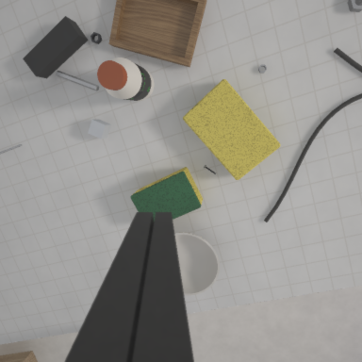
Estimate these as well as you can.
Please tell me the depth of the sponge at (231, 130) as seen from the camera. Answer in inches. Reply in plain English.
In camera coordinates, the sponge at (231, 130) has a depth of 14.1 inches.
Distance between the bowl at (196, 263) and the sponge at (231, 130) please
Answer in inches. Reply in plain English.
The distance separating the bowl at (196, 263) and the sponge at (231, 130) is roughly 8.7 inches.
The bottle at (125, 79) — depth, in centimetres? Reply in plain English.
From the viewpoint of this photo, the bottle at (125, 79) is 30.6 centimetres away.
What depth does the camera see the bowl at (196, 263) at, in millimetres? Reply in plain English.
Along the camera's viewing axis, the bowl at (196, 263) is 443 millimetres out.
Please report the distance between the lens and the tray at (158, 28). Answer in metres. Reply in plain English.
Looking through the camera, the tray at (158, 28) is about 0.369 metres away.
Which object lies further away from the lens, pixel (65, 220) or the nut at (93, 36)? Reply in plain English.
Of pixel (65, 220) and the nut at (93, 36), the more distant from the viewpoint is pixel (65, 220).
